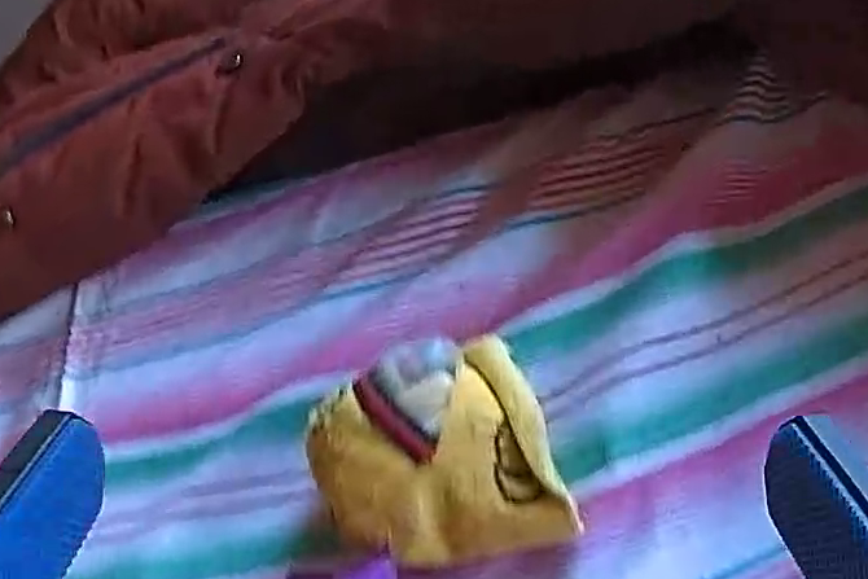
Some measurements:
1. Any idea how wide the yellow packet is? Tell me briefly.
64 mm, roughly.
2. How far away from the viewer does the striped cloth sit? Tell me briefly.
Roughly 187 mm from the viewpoint.
